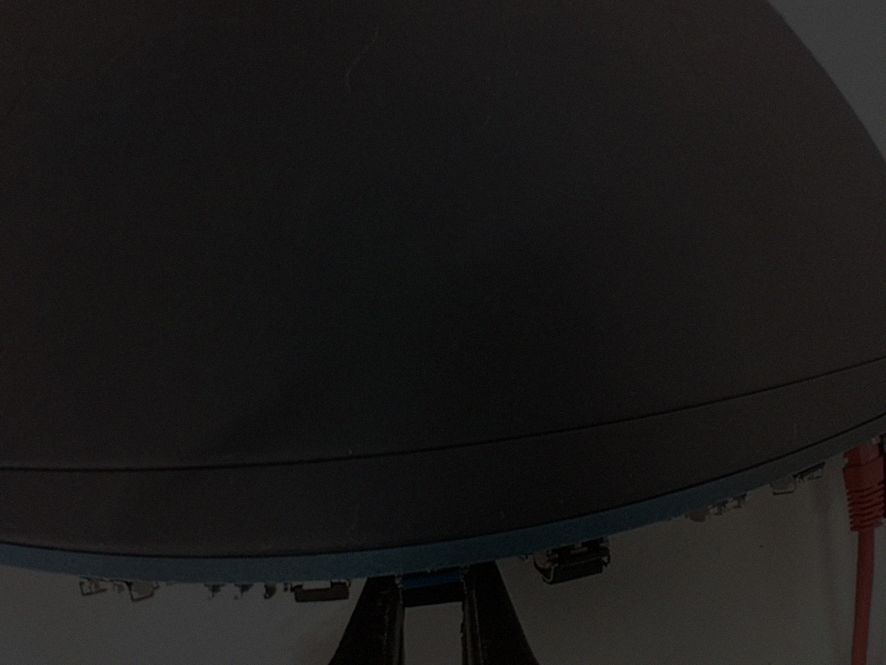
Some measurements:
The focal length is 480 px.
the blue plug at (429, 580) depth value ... 79 mm
